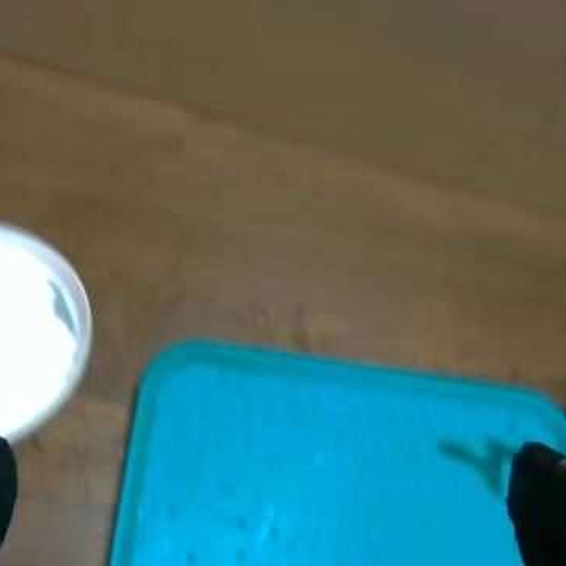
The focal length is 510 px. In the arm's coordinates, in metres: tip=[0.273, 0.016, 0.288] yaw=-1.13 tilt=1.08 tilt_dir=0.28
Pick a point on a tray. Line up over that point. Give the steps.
Tray: pixel (356, 470)
Where the gripper would land: below the image
Gap right in the image: about 0.168 m
Gap up in the image: about 0.083 m
Image right, in the arm's axes = (cos(yaw), sin(yaw)) = (cos(-1.13), sin(-1.13)) = (0.427, -0.904)
Image up, in the arm's axes = (-sin(yaw), cos(yaw)) = (0.904, 0.427)
Move = gap right * image right + gap up * image up = 0.168 * (0.427, -0.904) + 0.083 * (0.904, 0.427) = (0.147, -0.116) m
New position = tip + move = (0.273, 0.016) + (0.147, -0.116) = (0.420, -0.100) m
Distance to move = sqrt(0.147^2 + (-0.116)^2) = 0.187 m
Lined up before moving (within 0.02 m)? 0.187 >= 0.02, so no
